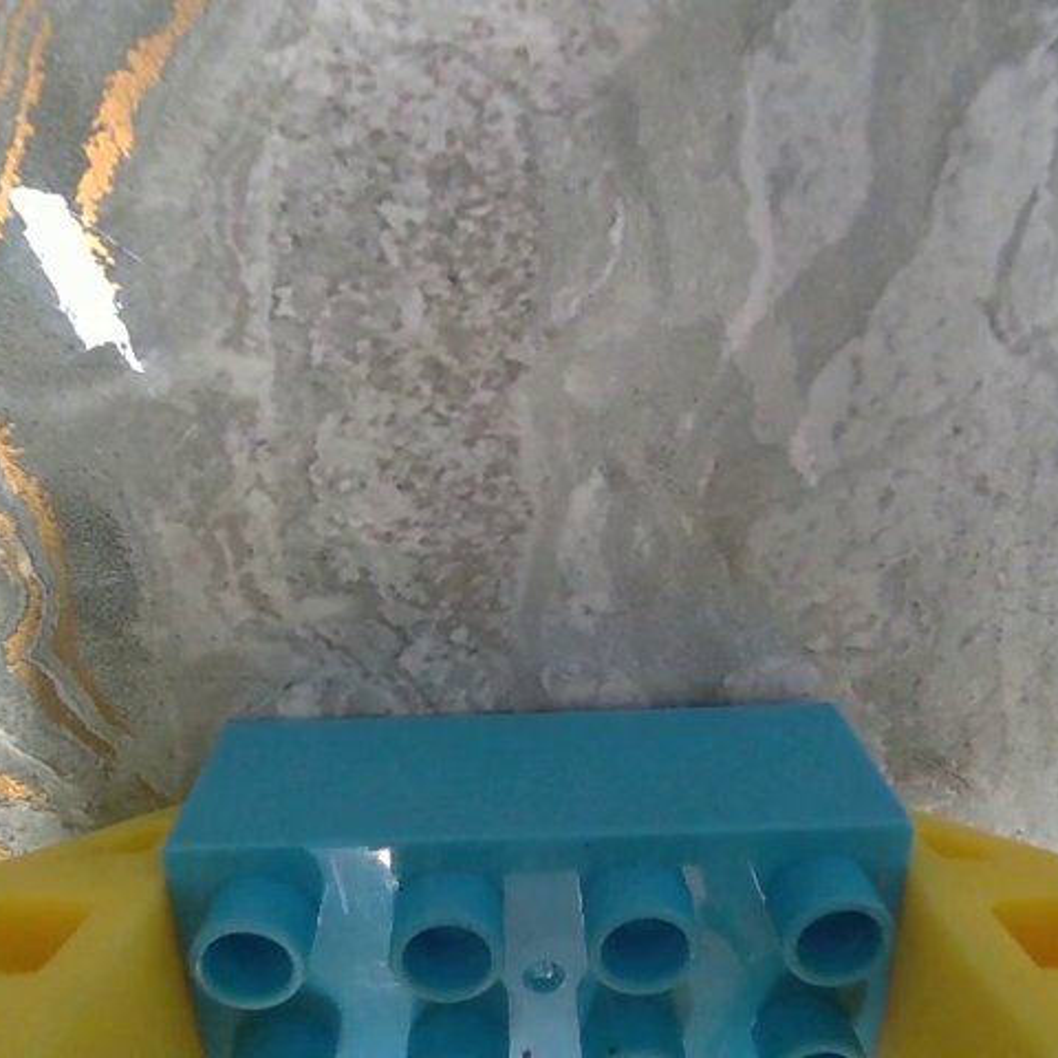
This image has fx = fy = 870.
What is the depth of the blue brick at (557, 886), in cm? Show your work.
Actual size ≈ 6.1 cm
Opposite edges: (173, 897), (903, 877)
Apparent size = √((903 - 173)² + (897 - 877)²) = 730 px
Distance from the camera = focal length · actual size / apparent size = 870 · 6.1 / 730 = 7.3 cm
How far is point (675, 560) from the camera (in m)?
0.09
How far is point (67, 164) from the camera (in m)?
0.07
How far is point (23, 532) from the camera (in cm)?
7.9
